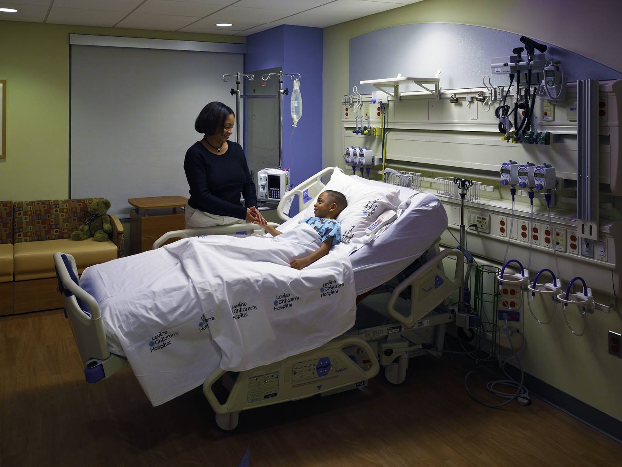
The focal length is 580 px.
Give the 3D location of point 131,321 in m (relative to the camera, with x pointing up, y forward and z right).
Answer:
(-0.38, 2.46, -0.77)

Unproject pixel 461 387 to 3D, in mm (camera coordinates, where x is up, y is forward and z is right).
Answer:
(-874, 3290, 859)

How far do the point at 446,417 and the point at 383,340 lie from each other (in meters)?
0.52

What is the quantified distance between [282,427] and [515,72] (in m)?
2.16

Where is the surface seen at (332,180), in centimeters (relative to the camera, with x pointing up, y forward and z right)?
(36, 393, 14)

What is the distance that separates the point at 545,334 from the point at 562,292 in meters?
0.33

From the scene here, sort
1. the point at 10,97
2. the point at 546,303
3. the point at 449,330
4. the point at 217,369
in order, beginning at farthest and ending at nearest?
1. the point at 10,97
2. the point at 449,330
3. the point at 546,303
4. the point at 217,369

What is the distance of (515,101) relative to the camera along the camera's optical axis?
3.03m

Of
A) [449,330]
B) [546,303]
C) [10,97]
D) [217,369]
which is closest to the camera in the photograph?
[217,369]

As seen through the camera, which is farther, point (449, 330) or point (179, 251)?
point (449, 330)

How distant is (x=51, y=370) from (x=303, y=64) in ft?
10.4

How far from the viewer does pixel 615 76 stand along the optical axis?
2632 mm

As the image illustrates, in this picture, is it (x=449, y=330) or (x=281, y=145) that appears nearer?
(x=449, y=330)

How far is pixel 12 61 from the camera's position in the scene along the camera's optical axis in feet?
16.1

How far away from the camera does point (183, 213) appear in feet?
18.1

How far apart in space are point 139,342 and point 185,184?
11.6 ft

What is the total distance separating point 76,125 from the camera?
5.25m

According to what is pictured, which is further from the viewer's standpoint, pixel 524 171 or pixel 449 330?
pixel 449 330

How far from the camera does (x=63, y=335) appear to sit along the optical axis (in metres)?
4.08

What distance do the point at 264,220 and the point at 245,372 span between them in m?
1.24

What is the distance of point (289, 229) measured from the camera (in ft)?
11.8

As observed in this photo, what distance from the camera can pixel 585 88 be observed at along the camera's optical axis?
261 centimetres

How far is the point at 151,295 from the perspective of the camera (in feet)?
8.36
